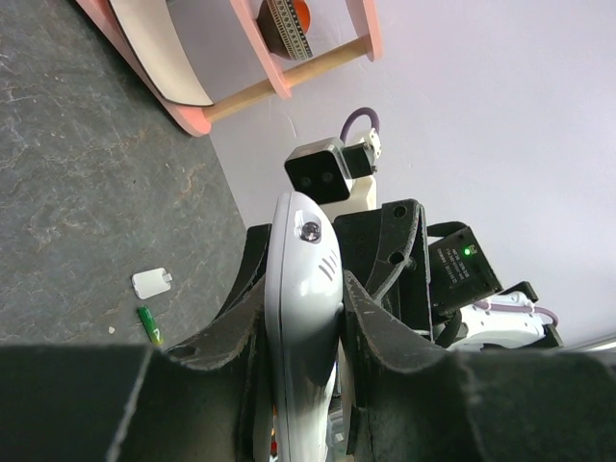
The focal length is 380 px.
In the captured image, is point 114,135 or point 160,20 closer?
point 114,135

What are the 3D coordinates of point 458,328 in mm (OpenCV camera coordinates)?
(136, 91, 353)

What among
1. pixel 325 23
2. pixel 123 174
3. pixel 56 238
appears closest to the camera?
pixel 56 238

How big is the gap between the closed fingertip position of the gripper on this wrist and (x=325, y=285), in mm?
57

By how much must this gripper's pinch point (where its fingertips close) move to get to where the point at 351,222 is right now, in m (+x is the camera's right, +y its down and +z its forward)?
(0.027, -0.025, 0.101)

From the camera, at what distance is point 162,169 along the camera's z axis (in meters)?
0.536

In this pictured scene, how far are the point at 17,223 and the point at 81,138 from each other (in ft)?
0.463

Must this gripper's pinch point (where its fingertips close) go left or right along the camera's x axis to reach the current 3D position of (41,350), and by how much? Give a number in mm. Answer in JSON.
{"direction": "left", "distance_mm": 23}

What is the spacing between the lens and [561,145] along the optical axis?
0.746 meters

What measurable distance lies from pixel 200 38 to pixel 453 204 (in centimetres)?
62.6

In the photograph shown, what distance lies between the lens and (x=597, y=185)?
75.0 cm

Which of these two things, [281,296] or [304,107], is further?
[304,107]

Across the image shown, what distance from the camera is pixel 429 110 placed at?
0.761 metres

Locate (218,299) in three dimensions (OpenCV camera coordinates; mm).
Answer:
(-141, 101, 560)

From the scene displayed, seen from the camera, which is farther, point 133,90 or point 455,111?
point 455,111

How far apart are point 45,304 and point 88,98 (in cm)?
25.8

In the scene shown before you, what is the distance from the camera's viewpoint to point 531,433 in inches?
1.16

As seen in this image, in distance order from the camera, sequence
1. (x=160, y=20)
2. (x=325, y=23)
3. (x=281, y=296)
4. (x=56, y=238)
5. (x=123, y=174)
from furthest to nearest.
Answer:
(x=325, y=23) → (x=160, y=20) → (x=123, y=174) → (x=56, y=238) → (x=281, y=296)

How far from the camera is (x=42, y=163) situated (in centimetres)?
33.1

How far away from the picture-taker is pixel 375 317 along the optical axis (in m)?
0.098

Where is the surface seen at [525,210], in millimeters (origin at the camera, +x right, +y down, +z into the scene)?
(435, -44, 773)

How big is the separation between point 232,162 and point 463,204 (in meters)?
0.495

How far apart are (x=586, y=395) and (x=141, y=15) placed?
0.658 metres

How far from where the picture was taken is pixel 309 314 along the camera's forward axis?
8.9cm

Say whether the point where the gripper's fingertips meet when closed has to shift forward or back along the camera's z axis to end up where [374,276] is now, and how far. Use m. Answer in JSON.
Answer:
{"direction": "forward", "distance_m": 0.046}

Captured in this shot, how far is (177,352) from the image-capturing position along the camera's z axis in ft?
0.239

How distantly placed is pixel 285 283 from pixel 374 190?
0.665 ft
